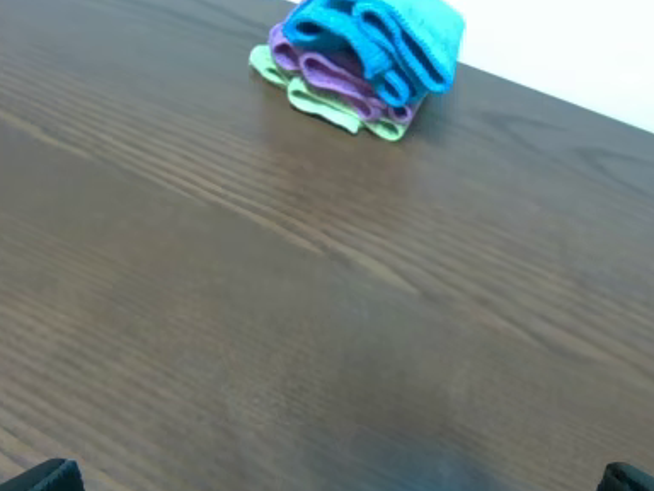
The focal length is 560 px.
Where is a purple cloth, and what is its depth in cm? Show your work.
Location: (327, 70)
Opposite edges: (271, 33), (411, 120)
Size in pixels = √((411 − 271)² + (120 − 33)²) = 165 px
True size ≈ 12.4 cm
Distance from the camera = focal length × true size ÷ size in pixels = 560 × 12.4 ÷ 165 = 42.1 cm
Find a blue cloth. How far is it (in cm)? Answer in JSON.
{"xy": [395, 24], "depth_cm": 35.3}
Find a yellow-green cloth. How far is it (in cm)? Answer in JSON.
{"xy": [309, 99], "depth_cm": 42.4}
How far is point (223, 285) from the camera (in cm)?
29.8
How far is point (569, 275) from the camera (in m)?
0.364
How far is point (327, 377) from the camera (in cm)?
27.1
